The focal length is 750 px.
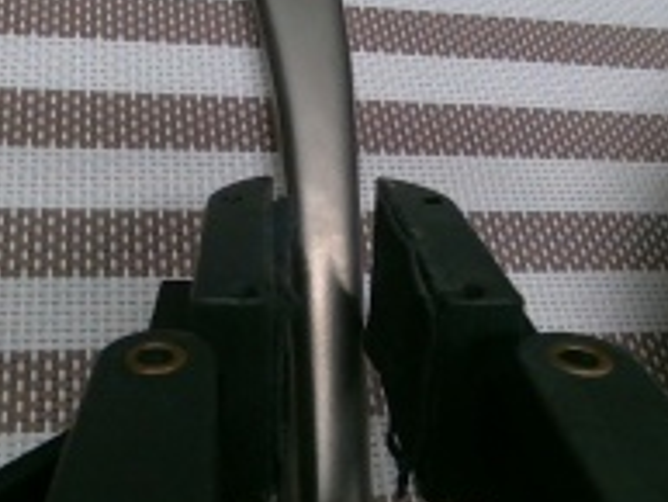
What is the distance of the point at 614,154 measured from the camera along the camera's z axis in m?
0.148

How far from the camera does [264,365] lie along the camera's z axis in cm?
7.3

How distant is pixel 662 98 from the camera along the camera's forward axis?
15.8 centimetres

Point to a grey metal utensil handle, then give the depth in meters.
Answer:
(302, 36), 0.122 meters

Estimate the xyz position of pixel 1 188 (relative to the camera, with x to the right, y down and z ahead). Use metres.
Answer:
(-0.052, -0.010, 0.113)

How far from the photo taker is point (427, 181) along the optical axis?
0.441 feet

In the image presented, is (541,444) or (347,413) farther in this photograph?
(347,413)

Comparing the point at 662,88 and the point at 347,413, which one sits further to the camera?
the point at 662,88

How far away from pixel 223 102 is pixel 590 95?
0.074 metres

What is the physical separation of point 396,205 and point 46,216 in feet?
0.182

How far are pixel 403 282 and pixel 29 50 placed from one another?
0.081 meters

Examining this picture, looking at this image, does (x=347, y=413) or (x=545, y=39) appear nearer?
(x=347, y=413)

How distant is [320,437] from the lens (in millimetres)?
92

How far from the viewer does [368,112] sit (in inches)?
5.39

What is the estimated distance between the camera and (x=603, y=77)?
156mm

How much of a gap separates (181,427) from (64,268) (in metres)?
0.059

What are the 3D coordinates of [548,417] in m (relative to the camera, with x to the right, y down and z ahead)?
(0.018, 0.014, 0.065)

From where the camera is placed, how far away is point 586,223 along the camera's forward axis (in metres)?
0.140
